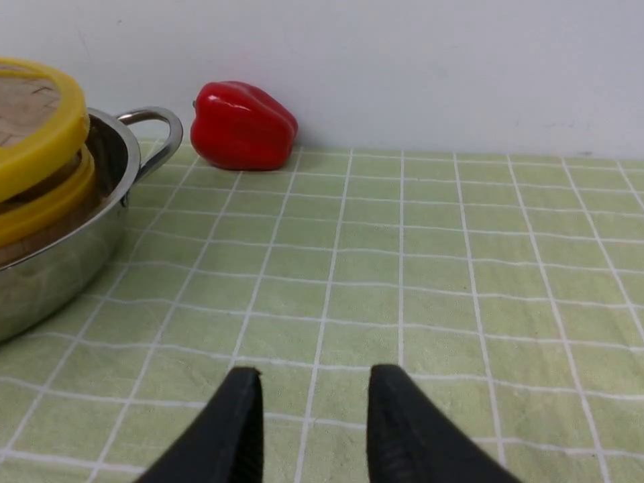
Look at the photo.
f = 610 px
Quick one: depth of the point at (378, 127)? 527 millimeters
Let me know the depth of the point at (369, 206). 450 millimeters
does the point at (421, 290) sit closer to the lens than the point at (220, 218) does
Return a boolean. true
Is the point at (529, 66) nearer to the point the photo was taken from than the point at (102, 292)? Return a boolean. false
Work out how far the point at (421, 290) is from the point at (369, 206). 102 millimeters
